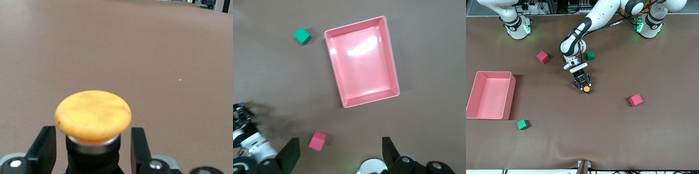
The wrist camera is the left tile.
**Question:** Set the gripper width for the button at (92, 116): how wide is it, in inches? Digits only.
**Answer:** 1.5

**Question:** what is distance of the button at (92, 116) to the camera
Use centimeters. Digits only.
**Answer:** 12.9

